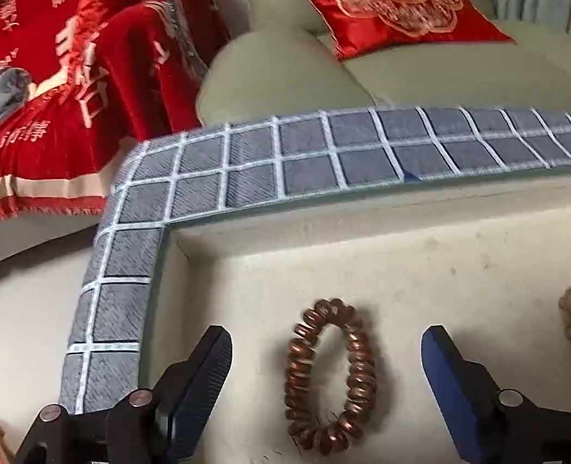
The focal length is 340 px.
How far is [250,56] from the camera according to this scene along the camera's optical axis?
0.523 metres

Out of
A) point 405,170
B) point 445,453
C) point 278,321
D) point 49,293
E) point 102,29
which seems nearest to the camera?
point 445,453

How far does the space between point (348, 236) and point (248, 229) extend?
5.0cm

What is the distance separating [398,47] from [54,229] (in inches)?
38.47

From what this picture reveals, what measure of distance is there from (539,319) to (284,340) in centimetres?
12.3

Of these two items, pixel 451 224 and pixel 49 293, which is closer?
pixel 451 224

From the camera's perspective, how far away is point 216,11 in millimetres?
1058

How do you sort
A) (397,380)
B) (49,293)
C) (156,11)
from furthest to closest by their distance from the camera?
(49,293), (156,11), (397,380)

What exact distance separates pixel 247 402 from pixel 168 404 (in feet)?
0.213

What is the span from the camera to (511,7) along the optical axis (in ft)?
2.432

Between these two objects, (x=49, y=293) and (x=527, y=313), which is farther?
(x=49, y=293)

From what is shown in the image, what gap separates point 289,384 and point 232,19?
142.7cm

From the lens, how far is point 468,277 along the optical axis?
0.147 meters

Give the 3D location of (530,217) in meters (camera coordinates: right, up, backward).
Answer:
(0.144, 0.010, -0.162)

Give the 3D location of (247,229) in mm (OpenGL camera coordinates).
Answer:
(-18, 1, -165)

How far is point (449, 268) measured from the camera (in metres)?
0.152

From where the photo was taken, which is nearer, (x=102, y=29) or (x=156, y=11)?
(x=102, y=29)

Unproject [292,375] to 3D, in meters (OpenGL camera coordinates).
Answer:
(0.002, -0.056, -0.123)

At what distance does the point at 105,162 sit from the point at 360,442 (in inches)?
26.52

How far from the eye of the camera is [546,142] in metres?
0.209

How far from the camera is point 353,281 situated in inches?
6.24

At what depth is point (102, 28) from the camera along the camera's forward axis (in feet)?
1.603

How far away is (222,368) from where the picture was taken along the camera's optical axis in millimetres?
102
